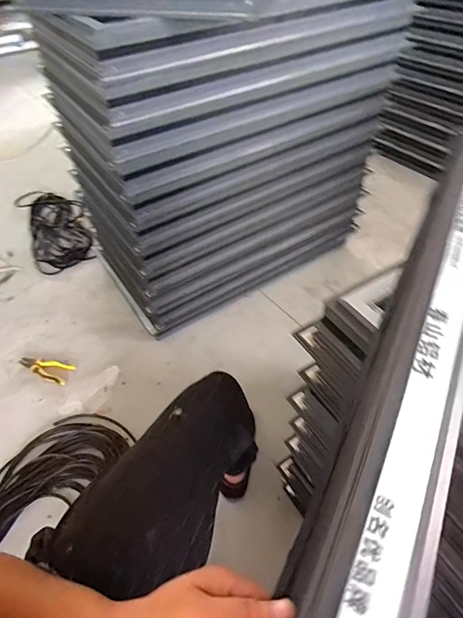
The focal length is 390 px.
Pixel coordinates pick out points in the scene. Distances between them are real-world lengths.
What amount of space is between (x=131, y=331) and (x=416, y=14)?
1210mm

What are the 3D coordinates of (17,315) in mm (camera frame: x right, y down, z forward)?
(-727, 21, 1306)

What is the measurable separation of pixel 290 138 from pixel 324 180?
25.8 centimetres

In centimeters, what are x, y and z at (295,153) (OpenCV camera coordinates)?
(19.2, -46.6, 115.3)

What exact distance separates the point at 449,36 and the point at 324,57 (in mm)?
411

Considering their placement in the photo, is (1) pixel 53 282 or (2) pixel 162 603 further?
(1) pixel 53 282

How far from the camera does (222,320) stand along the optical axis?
1.336m

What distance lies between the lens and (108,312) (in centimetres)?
132.6

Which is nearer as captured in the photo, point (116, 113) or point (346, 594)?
point (346, 594)

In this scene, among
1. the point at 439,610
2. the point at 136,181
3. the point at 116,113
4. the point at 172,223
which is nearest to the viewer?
the point at 439,610

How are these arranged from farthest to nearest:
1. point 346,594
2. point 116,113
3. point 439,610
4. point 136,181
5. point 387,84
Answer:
point 387,84 > point 136,181 > point 116,113 > point 439,610 > point 346,594

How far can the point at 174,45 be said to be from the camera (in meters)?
0.776

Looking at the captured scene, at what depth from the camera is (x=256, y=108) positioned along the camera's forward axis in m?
0.975

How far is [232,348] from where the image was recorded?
4.312 ft

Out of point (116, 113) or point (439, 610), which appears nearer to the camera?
point (439, 610)

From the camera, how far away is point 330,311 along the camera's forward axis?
0.454 metres

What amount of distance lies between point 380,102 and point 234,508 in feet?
4.037

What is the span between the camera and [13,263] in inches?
59.65

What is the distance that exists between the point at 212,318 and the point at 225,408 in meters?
0.781

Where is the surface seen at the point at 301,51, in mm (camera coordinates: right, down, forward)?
(179, -656, 983)

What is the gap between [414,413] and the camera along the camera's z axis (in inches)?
10.36

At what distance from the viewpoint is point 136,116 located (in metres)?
0.798

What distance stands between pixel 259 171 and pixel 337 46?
374 mm
